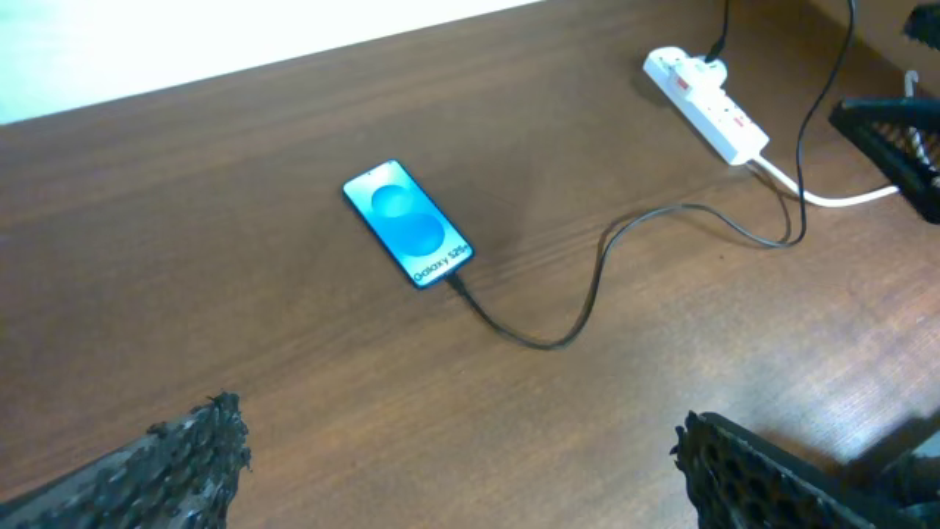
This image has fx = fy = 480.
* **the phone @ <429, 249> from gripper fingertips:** 0.423 metres
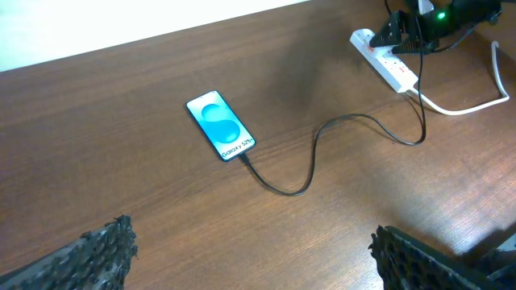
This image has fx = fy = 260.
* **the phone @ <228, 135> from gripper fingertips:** 0.429 metres
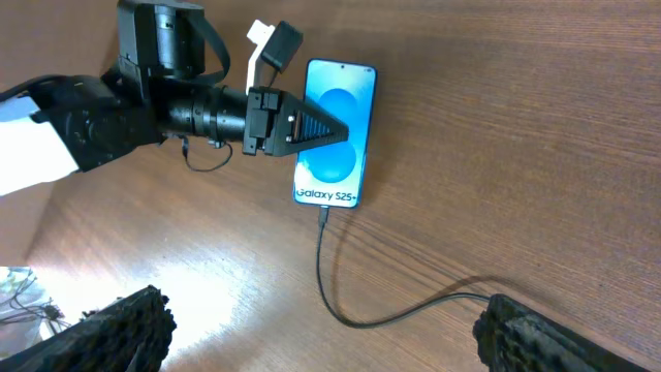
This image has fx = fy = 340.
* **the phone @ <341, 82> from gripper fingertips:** 0.307 metres
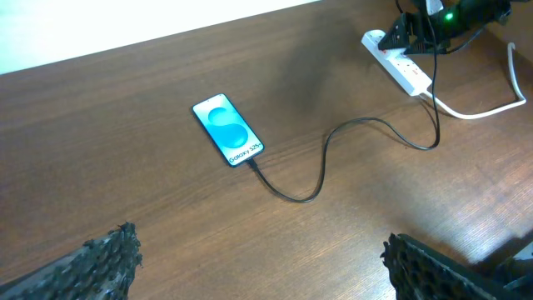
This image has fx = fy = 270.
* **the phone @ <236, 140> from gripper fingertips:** 0.429 metres
